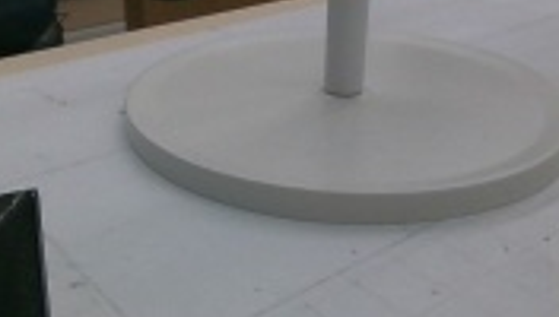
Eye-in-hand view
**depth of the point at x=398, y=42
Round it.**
roughly 16 inches

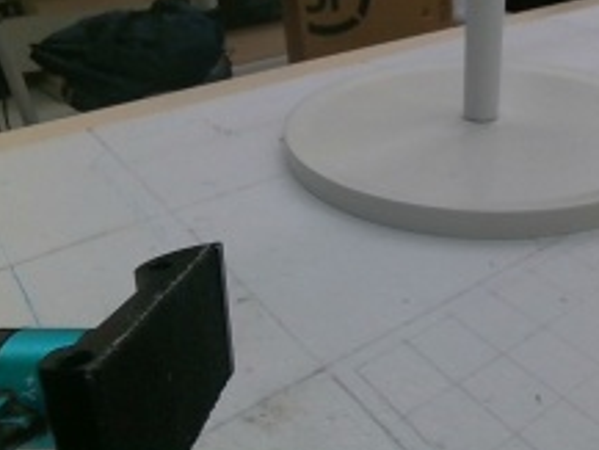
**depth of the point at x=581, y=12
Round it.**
roughly 22 inches

